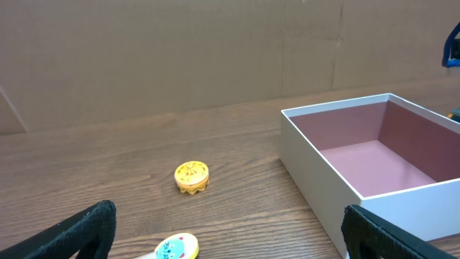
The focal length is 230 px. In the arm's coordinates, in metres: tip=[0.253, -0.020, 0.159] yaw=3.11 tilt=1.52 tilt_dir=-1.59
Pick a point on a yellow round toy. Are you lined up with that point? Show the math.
Yellow round toy: pixel (192, 173)
Where the gripper would land if lowered vertically: below the image
Error right in the image ≈ -0.069 m
Error up in the image ≈ 0.206 m
Image right, in the arm's axes = (cos(yaw), sin(yaw)) = (cos(3.11), sin(3.11)) = (-1.000, 0.032)
Image up, in the arm's axes = (-sin(yaw), cos(yaw)) = (-0.032, -1.000)
Move = error right × image right + error up × image up = -0.069 × (-1.000, 0.032) + 0.206 × (-0.032, -1.000) = (0.062, -0.208) m
Goal = tip + move = (0.253, -0.020) + (0.062, -0.208) = (0.315, -0.228) m
Distance to move = √(0.062² + (-0.208)²) = 0.217 m
Lined up (within 0.02 m)? 0.217 ≥ 0.02, so no
